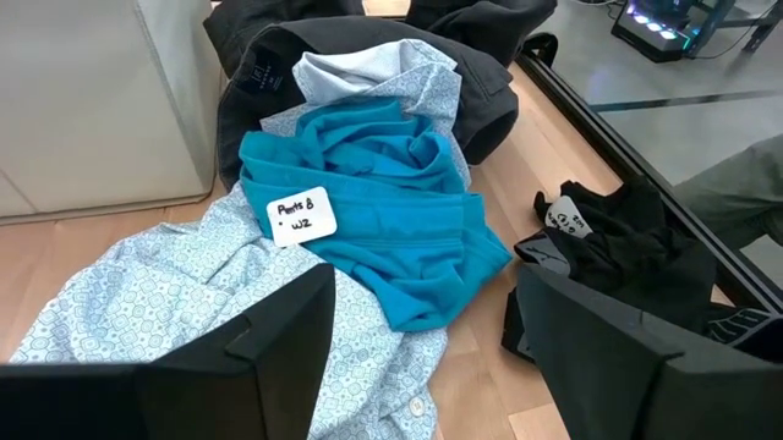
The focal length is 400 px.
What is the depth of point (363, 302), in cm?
25.8
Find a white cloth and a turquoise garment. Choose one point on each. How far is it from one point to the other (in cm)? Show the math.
White cloth: at (404, 71), depth ≈ 28.9 cm
Turquoise garment: at (414, 245), depth ≈ 28.0 cm
Offset across the image ≈ 12.6 cm
Depth offset = 28.9 − 28.0 = 0.9 cm
Straight-line distance = √(offset across the image² + depth offset²) = √(12.6² + 0.9²) = 12.6 cm
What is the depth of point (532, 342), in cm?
9.7
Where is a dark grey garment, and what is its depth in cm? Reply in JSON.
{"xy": [491, 25], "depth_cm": 40.9}
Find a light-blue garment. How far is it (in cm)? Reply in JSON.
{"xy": [175, 280], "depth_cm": 25.2}
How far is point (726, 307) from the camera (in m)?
0.29
